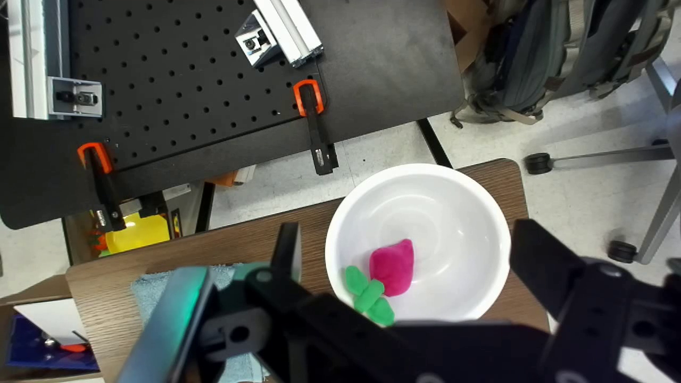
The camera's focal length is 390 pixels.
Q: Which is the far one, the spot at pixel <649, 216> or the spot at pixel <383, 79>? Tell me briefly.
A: The more distant is the spot at pixel <649, 216>.
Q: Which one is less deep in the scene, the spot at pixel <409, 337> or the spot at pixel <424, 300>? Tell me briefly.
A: Going with the spot at pixel <409, 337>.
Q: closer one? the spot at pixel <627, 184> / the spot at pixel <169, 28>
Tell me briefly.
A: Pretty sure it's the spot at pixel <169, 28>.
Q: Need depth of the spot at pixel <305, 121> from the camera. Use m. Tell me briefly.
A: Around 0.480 m.
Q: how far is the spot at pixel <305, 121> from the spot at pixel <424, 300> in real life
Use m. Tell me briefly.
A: Close to 0.273 m.
